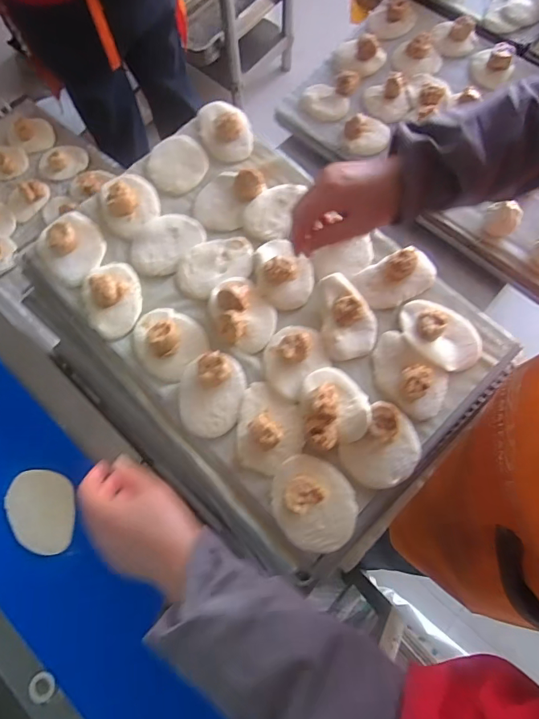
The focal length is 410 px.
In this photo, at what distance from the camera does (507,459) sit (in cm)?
38.2

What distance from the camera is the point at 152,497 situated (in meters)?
0.38

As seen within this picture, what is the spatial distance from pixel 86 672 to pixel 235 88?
6.389 ft

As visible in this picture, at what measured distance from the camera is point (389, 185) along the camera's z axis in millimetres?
389

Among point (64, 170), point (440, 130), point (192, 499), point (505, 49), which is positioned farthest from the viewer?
point (64, 170)

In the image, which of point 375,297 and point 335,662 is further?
point 375,297

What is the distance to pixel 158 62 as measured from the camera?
1116mm

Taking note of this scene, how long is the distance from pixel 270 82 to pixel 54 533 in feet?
6.46

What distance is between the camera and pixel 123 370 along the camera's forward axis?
56.1 centimetres

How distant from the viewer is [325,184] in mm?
396

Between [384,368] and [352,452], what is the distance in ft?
0.38

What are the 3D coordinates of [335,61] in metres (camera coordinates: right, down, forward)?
(0.125, -0.565, 0.786)

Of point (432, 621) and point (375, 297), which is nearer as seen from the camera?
point (375, 297)

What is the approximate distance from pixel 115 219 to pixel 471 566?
69.3 cm

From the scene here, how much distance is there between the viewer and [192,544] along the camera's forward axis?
354 mm

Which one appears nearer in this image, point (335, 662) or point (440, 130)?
point (335, 662)

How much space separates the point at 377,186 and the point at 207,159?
13.87 inches

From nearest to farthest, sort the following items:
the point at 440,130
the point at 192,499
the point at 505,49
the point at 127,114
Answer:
1. the point at 440,130
2. the point at 192,499
3. the point at 505,49
4. the point at 127,114

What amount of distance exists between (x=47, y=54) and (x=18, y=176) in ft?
0.98

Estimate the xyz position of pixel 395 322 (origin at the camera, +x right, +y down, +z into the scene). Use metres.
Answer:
(0.170, -0.050, 0.560)

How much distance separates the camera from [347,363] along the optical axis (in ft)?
1.78

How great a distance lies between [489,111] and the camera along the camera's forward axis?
363 mm

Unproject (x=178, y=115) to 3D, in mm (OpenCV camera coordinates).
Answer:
(-287, -771, 1310)
